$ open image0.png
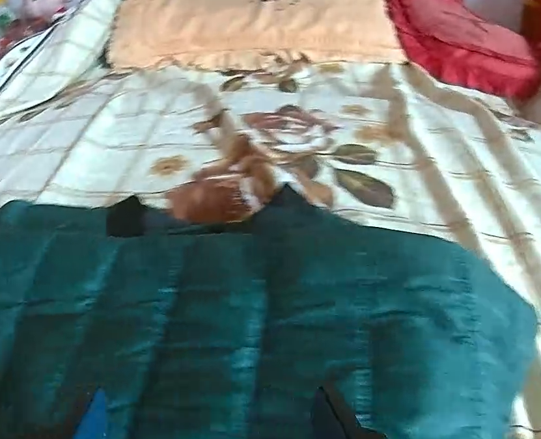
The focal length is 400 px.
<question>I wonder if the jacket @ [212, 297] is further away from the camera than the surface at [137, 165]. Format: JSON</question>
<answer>{"result": false}</answer>
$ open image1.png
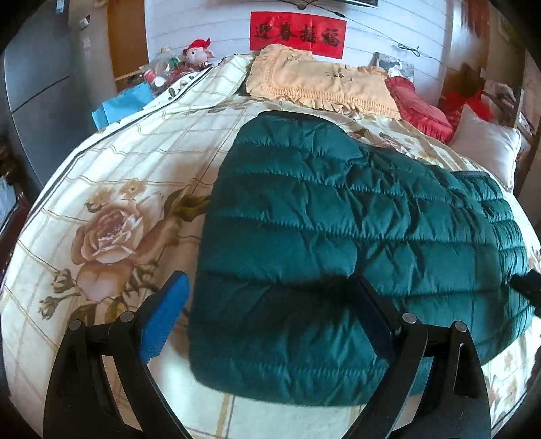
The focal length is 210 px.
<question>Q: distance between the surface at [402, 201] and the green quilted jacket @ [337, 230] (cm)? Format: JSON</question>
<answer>{"result_cm": 6.4}</answer>
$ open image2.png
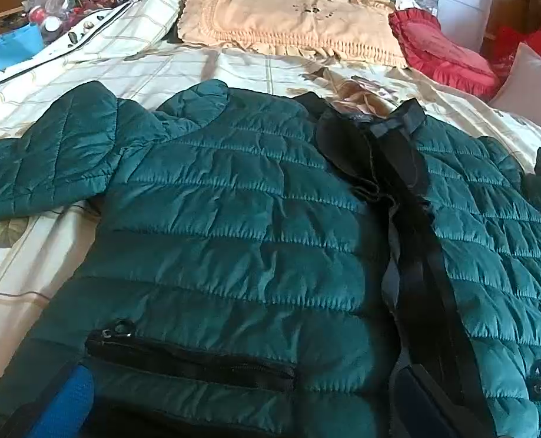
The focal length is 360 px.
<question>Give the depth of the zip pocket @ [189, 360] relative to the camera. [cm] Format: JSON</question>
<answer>{"result_cm": 17.2}</answer>
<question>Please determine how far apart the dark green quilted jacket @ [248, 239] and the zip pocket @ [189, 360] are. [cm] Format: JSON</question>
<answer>{"result_cm": 9.3}</answer>
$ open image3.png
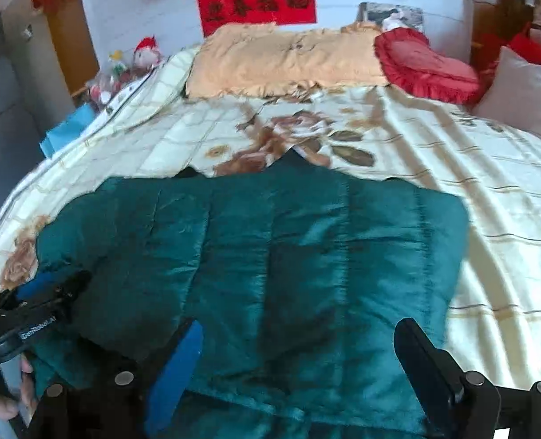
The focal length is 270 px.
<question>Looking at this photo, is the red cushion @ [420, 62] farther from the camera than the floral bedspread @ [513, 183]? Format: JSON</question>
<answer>{"result": true}</answer>
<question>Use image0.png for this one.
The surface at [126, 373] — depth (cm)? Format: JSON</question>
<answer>{"result_cm": 17.5}</answer>
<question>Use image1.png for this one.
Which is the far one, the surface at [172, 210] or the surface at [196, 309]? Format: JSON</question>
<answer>{"result": "surface at [172, 210]"}</answer>
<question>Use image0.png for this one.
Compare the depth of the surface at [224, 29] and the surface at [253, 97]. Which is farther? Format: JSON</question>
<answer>{"result": "surface at [224, 29]"}</answer>
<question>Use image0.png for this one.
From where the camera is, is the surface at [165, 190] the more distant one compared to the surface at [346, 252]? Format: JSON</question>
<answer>{"result": true}</answer>
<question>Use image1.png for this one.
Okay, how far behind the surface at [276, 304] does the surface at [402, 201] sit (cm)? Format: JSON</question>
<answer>{"result_cm": 2.7}</answer>
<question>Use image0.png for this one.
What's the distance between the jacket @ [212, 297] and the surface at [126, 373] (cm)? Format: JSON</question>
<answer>{"result_cm": 6.1}</answer>
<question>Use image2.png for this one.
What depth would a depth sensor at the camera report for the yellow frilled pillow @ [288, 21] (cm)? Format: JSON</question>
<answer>{"result_cm": 94.3}</answer>
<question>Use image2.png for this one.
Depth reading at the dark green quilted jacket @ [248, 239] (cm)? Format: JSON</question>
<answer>{"result_cm": 23.8}</answer>
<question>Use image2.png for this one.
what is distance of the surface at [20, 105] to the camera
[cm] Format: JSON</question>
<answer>{"result_cm": 49.6}</answer>
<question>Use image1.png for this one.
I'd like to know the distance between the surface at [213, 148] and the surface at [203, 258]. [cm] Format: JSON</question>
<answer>{"result_cm": 28.8}</answer>
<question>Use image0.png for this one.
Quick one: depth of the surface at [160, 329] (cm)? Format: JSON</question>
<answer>{"result_cm": 19.4}</answer>
